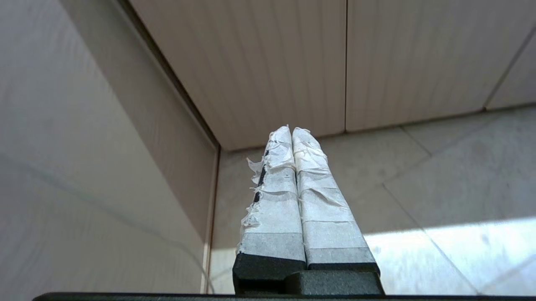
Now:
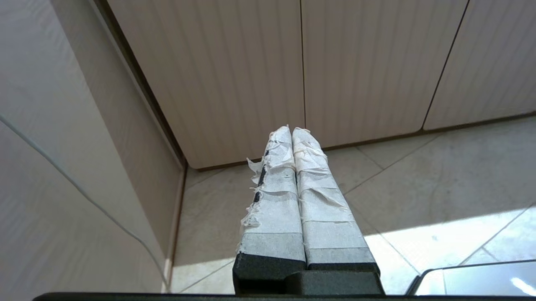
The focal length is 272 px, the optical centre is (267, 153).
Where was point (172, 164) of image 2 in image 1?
[205, 146]
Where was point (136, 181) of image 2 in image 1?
[171, 177]
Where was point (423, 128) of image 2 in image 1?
[486, 106]
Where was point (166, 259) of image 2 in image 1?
[205, 244]
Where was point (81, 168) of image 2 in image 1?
[116, 183]
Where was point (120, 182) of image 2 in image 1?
[155, 184]
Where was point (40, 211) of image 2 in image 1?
[82, 238]
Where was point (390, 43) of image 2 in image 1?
[459, 14]
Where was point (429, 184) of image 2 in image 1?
[484, 174]
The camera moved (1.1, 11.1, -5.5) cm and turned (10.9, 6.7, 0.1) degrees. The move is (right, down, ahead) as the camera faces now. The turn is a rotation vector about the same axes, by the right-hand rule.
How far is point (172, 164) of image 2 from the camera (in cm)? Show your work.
In image 1: (205, 146)
Lens distortion: small
Corrected for the turn = (205, 146) rotated by (-10.9, -6.7, -0.1) degrees = (169, 199)
Shift in y = 199 - 164 = 35 px
Pixels from centre = 199 - 153 = 46 px
Depth = (focal length * move down - pixels from centre * move ahead) / shift = (272 * 11.1 - 46 * (-5.5)) / 35 = (3019.2 - (-253)) / 35 = 3272.2 / 35 = 93.5 cm
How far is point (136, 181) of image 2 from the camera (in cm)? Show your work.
In image 1: (171, 177)
Lens distortion: small
Corrected for the turn = (171, 177) rotated by (-10.9, -6.7, -0.1) degrees = (129, 234)
Shift in y = 234 - 181 = 53 px
Pixels from centre = 234 - 153 = 81 px
Depth = (focal length * move down - pixels from centre * move ahead) / shift = (272 * 11.1 - 81 * (-5.5)) / 53 = (3019.2 - (-445.5)) / 53 = 3464.7 / 53 = 65.4 cm
